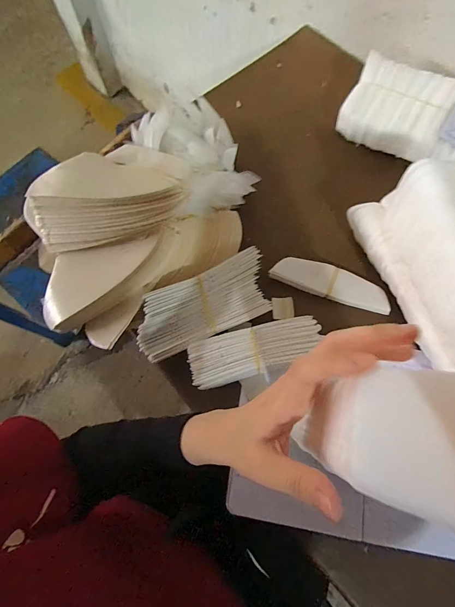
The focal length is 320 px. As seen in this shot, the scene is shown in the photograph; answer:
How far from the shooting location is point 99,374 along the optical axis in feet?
3.682

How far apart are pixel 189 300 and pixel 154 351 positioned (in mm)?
85

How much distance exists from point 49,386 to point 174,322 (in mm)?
908

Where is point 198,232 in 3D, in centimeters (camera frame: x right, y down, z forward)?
(-4.3, -10.6, 48.4)

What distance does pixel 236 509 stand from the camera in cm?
39.8

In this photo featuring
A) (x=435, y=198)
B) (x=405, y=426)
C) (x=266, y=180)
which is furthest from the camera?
(x=266, y=180)

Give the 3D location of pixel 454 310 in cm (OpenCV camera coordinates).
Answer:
(24.2, 0.7, 34.4)

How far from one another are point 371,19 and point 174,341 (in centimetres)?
68.4

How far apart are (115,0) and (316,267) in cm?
129.0

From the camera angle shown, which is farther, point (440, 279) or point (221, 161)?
point (221, 161)

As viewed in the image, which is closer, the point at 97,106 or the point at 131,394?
the point at 131,394

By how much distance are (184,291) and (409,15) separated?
61.4 cm

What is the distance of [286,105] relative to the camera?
63.7cm

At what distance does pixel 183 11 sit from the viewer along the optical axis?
93.0 centimetres

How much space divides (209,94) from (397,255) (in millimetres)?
482

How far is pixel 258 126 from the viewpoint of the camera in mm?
605

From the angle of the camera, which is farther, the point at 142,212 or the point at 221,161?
the point at 221,161

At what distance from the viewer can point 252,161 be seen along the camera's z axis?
1.873 ft

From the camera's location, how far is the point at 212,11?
0.852m

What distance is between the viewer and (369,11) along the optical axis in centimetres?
58.6

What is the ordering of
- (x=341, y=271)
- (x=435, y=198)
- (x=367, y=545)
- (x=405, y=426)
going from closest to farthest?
(x=405, y=426) → (x=435, y=198) → (x=367, y=545) → (x=341, y=271)

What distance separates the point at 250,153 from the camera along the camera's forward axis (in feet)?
1.884

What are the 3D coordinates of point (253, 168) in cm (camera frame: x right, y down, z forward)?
(4.6, -23.7, 56.6)
